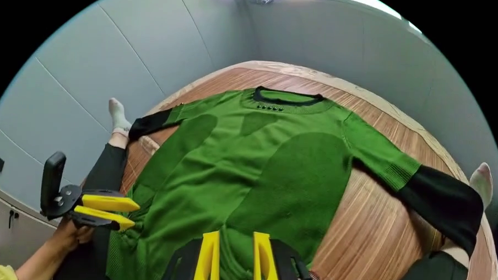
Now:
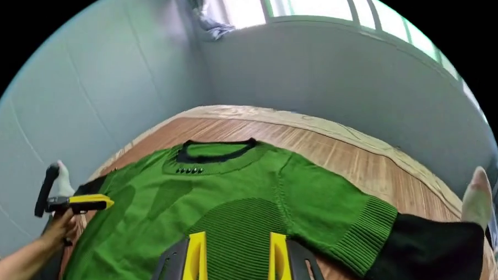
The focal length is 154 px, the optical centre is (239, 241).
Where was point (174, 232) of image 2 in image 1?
[270, 144]
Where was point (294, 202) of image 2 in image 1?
[354, 141]
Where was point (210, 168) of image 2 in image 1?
[288, 109]
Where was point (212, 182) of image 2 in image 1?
[293, 118]
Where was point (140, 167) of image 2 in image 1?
[213, 102]
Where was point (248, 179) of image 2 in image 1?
[321, 121]
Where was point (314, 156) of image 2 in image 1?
[366, 118]
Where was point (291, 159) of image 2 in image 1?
[351, 115]
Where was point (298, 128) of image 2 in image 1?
[353, 95]
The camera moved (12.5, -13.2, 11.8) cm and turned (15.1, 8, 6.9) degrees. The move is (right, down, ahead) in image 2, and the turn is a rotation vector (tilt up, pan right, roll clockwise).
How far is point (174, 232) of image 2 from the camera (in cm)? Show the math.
Match in image 1: (270, 144)
Lens distortion: too large to triangulate
Estimated depth ≈ 27.8 cm
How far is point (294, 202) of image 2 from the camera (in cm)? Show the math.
Match in image 1: (354, 141)
Lens distortion: too large to triangulate
Estimated depth ≈ 27.2 cm
